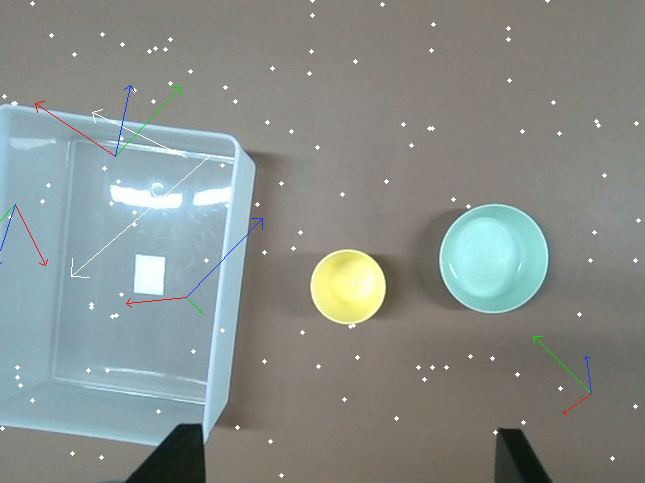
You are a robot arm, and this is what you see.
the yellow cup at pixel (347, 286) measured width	8.5cm
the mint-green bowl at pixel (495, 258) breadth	12.3cm
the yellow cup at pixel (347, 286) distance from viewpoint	58.8cm
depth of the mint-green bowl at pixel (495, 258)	58.9cm
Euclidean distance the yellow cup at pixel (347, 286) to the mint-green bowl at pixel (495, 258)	17.7cm
